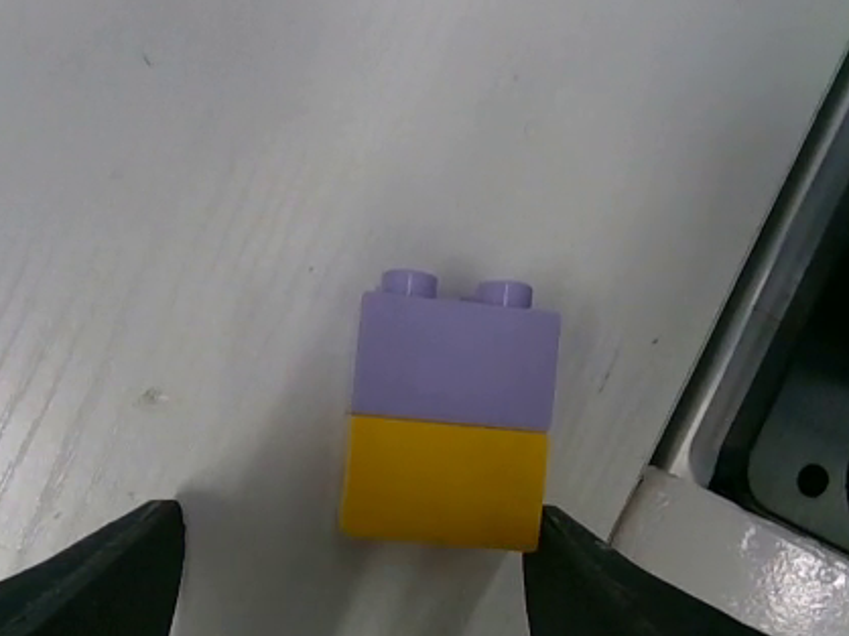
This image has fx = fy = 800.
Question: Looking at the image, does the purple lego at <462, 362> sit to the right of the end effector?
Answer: yep

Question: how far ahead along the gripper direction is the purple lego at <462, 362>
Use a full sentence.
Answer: In the gripper's forward direction, the gap from the tips to the purple lego at <462, 362> measures 0.6 centimeters.

